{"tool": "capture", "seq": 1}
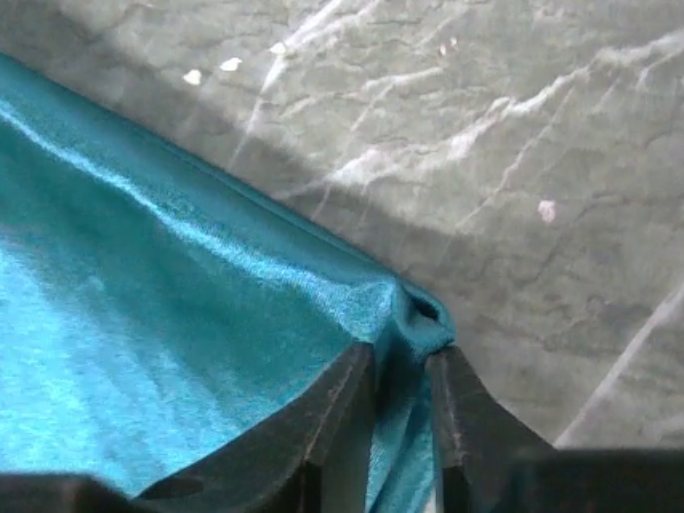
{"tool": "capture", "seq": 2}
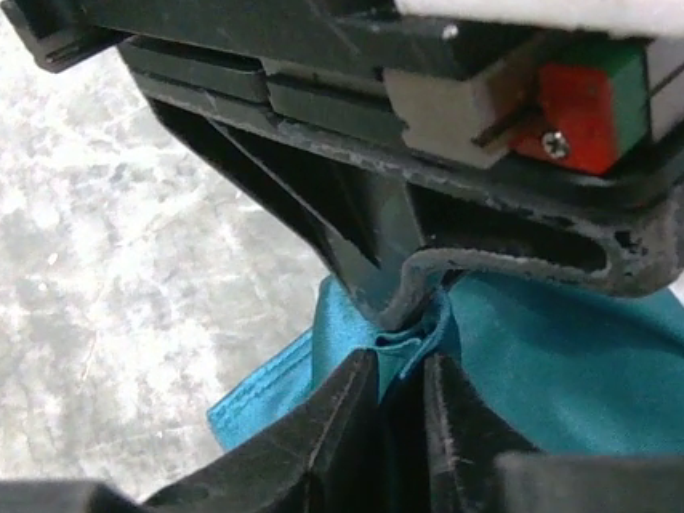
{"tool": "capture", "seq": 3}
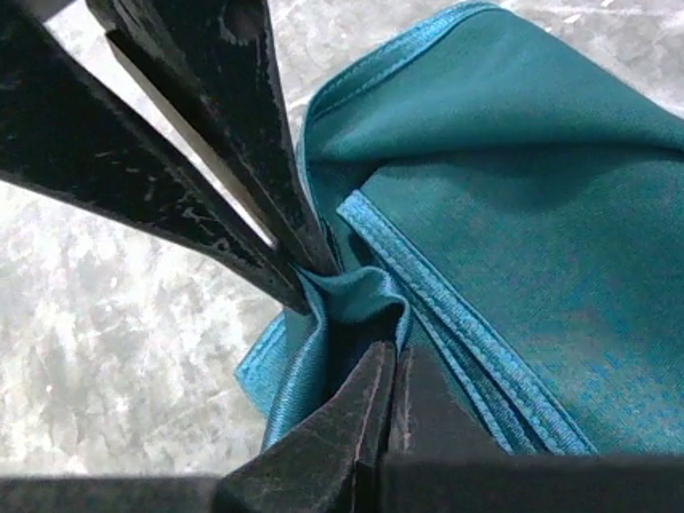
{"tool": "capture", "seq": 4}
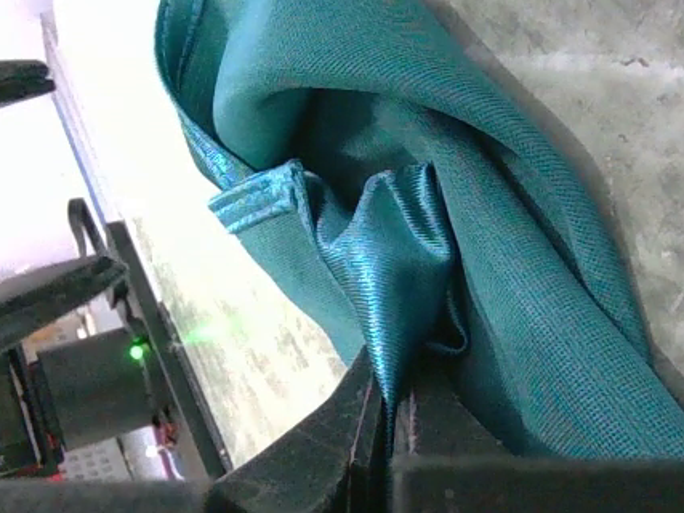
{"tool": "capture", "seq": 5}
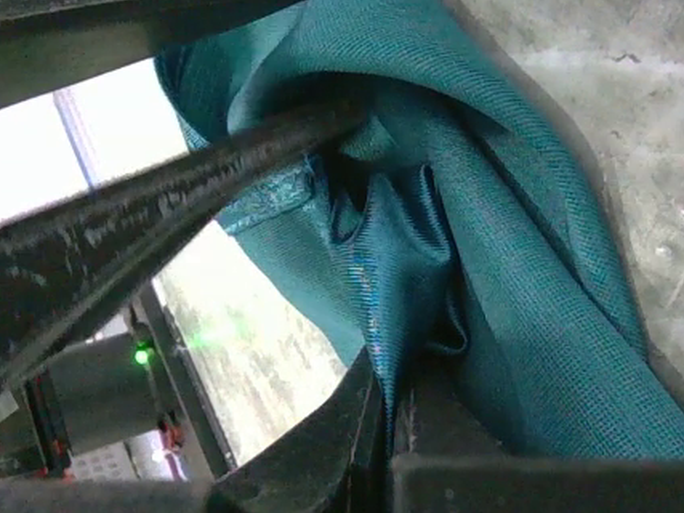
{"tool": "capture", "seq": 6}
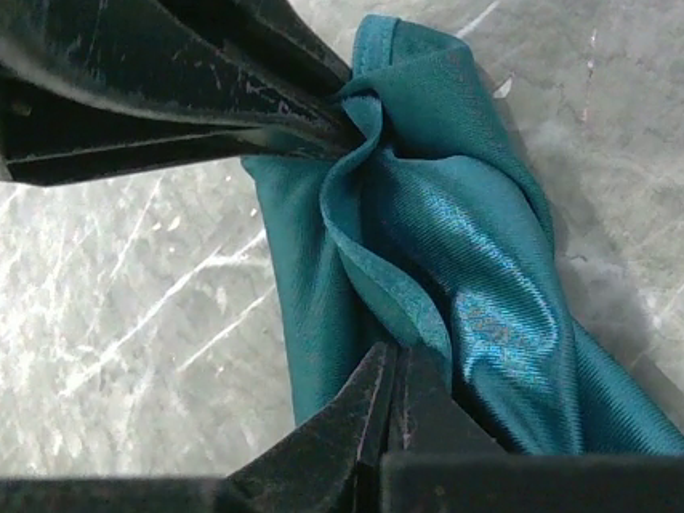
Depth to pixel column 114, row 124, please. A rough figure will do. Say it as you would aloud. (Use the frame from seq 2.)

Two hundred eighty-five millimetres

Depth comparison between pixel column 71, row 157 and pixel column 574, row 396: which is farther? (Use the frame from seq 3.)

Pixel column 574, row 396

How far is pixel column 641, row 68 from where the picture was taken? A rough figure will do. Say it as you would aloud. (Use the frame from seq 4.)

Eighty-eight millimetres

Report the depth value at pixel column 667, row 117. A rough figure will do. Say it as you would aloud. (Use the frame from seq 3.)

One hundred forty-one millimetres

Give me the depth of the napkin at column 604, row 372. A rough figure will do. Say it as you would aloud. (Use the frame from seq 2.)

One hundred seventy-four millimetres

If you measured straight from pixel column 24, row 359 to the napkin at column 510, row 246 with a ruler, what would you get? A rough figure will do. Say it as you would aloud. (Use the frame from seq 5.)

Seventy-one millimetres

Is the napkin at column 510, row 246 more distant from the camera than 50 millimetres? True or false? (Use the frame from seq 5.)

True

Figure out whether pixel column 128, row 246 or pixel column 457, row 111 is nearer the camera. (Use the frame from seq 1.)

Pixel column 457, row 111

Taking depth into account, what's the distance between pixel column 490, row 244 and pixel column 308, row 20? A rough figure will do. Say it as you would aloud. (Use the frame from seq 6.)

One hundred twenty-nine millimetres

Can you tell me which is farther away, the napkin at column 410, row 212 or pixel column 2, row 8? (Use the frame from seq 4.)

Pixel column 2, row 8

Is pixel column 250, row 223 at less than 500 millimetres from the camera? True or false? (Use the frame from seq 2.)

True

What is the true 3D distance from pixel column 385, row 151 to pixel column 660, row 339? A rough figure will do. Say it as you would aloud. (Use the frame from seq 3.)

Eighty-eight millimetres

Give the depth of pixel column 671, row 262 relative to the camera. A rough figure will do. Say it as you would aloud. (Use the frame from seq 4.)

Ninety-one millimetres

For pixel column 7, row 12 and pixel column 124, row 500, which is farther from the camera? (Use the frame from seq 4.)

Pixel column 7, row 12

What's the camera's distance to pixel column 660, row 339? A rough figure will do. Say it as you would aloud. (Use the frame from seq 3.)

One hundred thirty-three millimetres

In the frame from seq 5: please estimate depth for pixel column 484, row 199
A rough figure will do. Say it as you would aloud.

One hundred eleven millimetres

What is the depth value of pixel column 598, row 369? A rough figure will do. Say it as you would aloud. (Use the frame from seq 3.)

One hundred thirty-nine millimetres

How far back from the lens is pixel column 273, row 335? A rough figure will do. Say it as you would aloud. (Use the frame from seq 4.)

Two hundred fifty-five millimetres

